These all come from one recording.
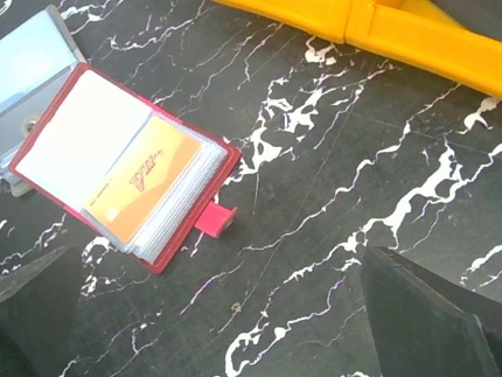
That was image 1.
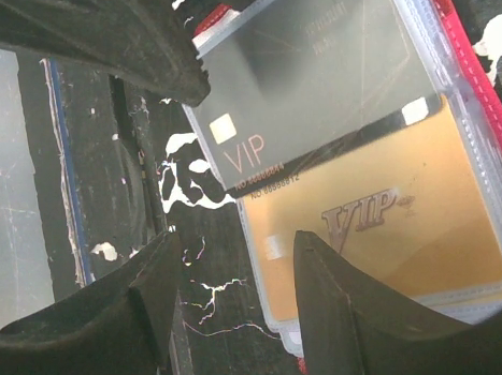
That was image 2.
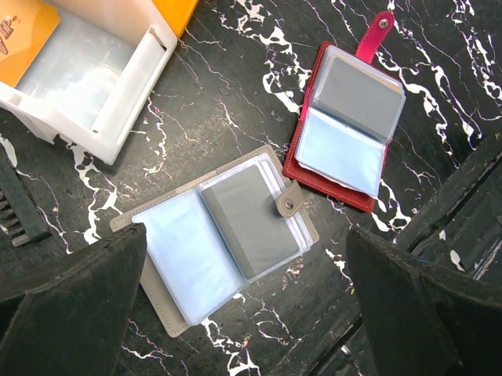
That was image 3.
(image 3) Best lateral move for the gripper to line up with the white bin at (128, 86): left.
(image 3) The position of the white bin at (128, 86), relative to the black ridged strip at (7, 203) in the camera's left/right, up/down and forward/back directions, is 0.092 m to the right, 0.088 m up and 0.001 m forward.
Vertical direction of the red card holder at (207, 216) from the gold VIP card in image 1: down
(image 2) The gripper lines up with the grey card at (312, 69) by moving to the right.
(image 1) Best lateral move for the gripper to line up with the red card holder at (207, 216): left.
